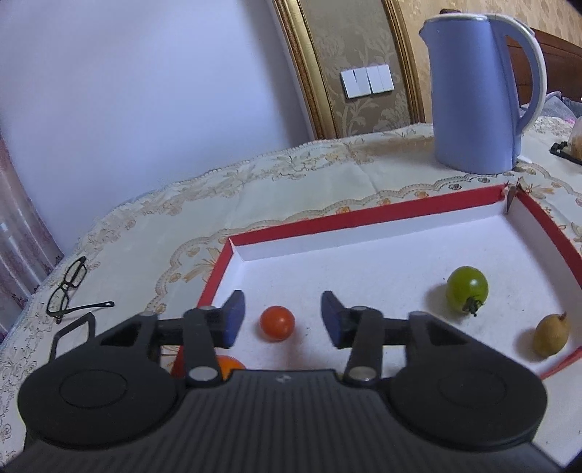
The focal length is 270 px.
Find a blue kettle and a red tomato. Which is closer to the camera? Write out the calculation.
Blue kettle: at (477, 125), depth ≈ 28.3 cm
Red tomato: at (277, 321), depth ≈ 19.4 cm
Depths: 19.4 < 28.3
Closer: red tomato
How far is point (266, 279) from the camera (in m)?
0.268
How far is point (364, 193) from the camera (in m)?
0.356
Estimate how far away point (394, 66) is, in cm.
73.4
